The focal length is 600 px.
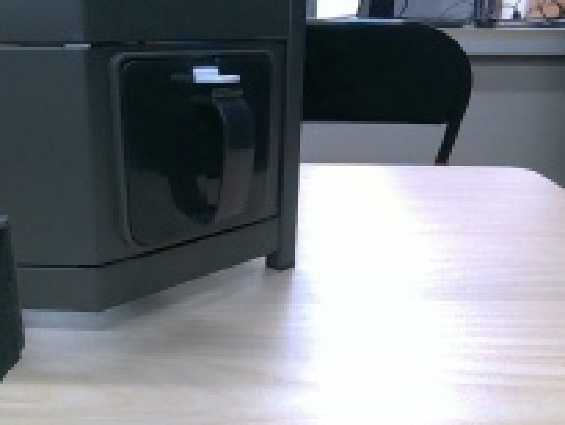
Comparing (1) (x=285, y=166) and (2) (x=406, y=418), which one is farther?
(1) (x=285, y=166)

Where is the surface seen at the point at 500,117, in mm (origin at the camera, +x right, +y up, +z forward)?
(577, 255, 1638)

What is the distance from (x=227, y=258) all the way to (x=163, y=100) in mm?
79

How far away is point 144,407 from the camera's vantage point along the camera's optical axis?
185 mm

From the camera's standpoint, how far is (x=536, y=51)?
5.209 feet

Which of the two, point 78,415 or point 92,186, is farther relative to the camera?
point 92,186

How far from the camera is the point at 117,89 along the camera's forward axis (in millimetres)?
204

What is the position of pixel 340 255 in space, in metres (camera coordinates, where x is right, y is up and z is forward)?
(0.030, -0.022, 0.319)

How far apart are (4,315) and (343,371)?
0.14 metres

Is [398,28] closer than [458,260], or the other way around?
[458,260]

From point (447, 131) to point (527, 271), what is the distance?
788 mm

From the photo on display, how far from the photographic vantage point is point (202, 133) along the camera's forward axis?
22.4 cm

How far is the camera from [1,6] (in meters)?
0.19

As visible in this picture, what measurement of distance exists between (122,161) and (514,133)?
1597 millimetres

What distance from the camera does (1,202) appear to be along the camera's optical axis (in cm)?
21.1

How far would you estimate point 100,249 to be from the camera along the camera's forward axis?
0.21 metres

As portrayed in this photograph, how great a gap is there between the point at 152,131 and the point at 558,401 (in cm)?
16.4

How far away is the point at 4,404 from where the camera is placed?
0.600 ft

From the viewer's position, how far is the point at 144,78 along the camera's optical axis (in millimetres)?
210

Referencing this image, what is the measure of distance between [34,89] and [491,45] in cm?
158.6

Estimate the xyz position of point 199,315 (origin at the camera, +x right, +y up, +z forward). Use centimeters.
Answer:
(-3.4, -4.2, 24.6)

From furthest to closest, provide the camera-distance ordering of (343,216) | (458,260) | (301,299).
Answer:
(343,216), (458,260), (301,299)

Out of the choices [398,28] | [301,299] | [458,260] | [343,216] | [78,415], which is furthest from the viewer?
[398,28]
